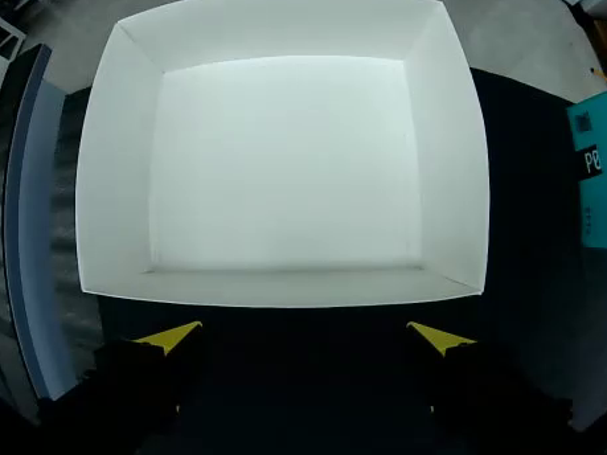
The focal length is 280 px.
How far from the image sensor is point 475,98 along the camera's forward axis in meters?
0.201

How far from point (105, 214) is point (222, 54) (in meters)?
0.263

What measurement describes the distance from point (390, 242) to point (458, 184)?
0.412ft

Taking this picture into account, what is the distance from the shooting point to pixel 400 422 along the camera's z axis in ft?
1.148

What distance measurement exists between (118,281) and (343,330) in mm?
286

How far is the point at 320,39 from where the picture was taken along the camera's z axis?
30.5cm

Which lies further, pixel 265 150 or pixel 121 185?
pixel 265 150

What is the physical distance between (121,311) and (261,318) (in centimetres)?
22.5

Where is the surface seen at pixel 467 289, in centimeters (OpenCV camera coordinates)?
(14.9, 5.7, 21.9)

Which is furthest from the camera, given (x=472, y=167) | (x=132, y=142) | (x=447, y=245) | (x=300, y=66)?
(x=300, y=66)

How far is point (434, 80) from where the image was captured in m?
0.266

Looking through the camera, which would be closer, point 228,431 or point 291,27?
point 291,27

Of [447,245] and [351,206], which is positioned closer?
[447,245]

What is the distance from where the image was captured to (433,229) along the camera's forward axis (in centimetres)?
31.3

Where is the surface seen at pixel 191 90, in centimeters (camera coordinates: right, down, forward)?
(-16.2, -19.6, 34.4)

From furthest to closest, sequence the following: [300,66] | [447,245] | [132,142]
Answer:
[300,66]
[132,142]
[447,245]

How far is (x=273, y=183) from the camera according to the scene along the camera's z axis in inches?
13.64

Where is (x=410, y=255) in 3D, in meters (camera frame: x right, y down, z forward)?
(0.141, 0.038, 0.348)

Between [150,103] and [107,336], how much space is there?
14.56 inches

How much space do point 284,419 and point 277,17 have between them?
54.3 centimetres

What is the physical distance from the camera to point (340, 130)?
345 mm

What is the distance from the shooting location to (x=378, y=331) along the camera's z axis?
349mm

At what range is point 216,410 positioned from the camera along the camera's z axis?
0.350 meters
